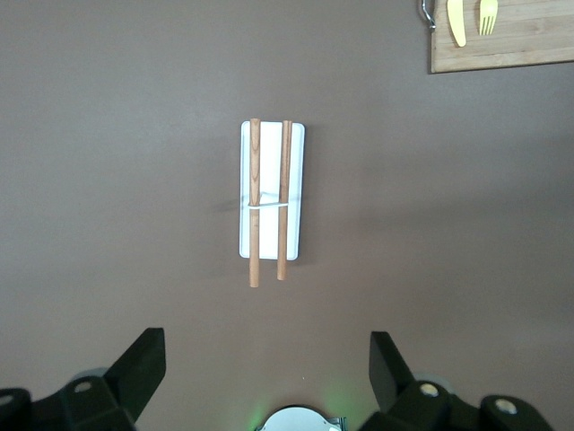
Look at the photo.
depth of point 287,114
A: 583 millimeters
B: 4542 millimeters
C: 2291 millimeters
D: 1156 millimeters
A
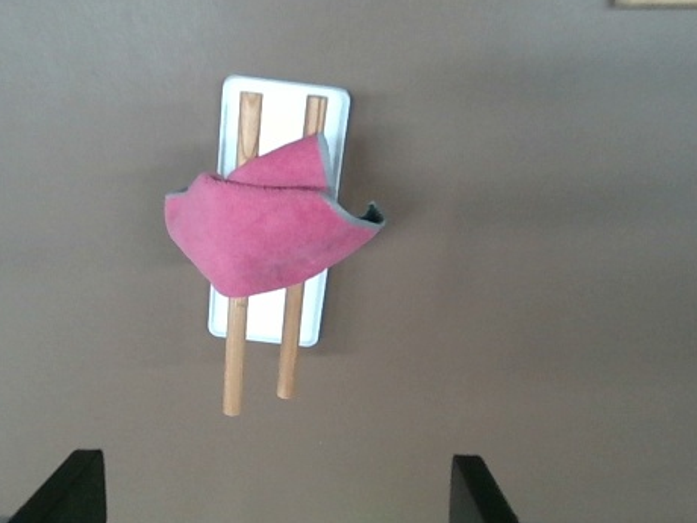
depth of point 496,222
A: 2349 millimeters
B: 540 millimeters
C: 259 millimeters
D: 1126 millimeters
B
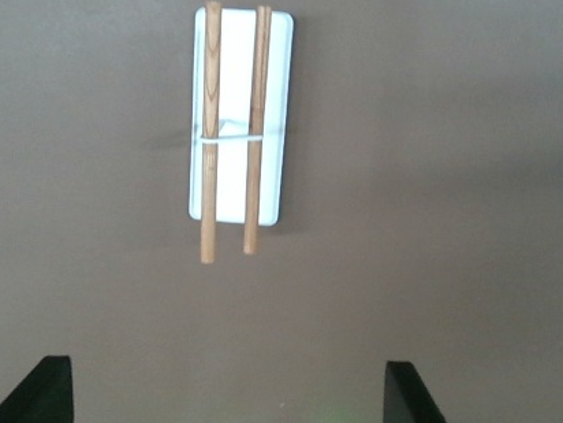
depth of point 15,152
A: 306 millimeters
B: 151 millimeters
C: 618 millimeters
C
